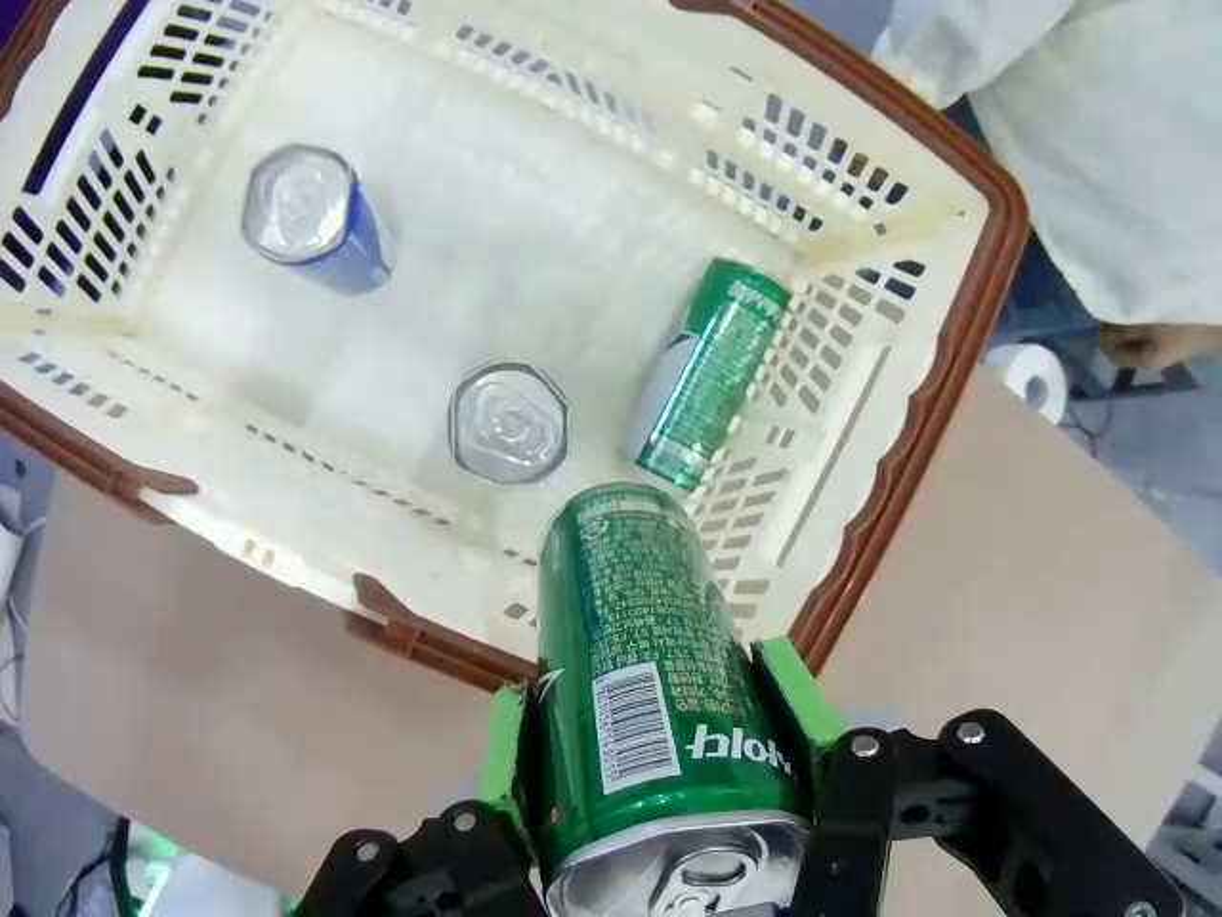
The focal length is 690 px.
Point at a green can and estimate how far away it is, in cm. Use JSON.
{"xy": [711, 373], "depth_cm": 37.5}
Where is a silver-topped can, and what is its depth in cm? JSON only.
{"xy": [510, 423], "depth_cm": 28.9}
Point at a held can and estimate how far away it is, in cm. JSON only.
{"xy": [640, 669], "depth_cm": 12.0}
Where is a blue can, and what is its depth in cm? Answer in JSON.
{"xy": [316, 214], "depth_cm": 24.5}
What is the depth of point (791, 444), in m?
0.320
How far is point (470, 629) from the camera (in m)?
0.231
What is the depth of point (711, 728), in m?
0.107
